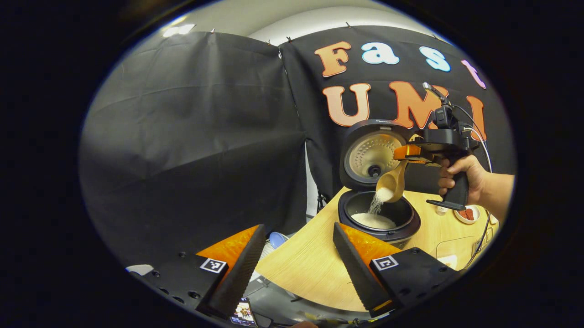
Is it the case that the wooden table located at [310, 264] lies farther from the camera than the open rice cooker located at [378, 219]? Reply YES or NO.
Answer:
NO
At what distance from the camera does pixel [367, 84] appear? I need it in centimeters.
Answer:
Approximately 63.9 cm.
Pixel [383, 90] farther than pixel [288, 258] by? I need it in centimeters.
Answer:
Depth difference is 21.9 cm.
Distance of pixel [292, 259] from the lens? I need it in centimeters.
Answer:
The camera is 36.8 cm from pixel [292, 259].
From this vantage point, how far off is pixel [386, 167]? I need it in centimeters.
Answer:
About 40.0 cm.
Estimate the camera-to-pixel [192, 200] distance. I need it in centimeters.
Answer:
It's roughly 51.2 cm from the lens.
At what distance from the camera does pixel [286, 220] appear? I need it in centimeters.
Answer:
It's about 117.1 cm away.
